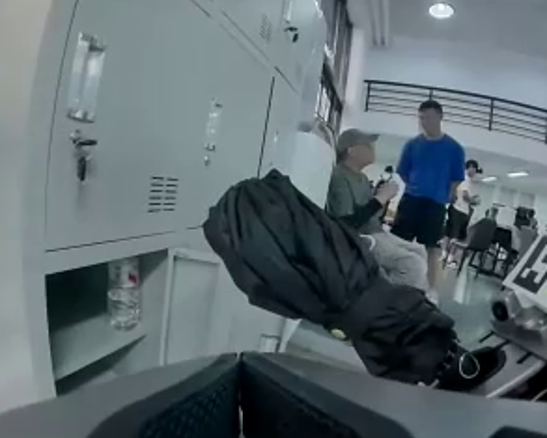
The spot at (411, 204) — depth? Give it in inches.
104.0
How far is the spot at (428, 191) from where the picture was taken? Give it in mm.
2605
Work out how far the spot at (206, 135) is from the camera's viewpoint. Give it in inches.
21.9
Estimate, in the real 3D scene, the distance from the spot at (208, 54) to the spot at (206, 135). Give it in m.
0.163
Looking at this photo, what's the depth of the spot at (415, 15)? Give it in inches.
198.2
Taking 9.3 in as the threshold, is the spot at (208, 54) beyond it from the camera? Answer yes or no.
Yes.
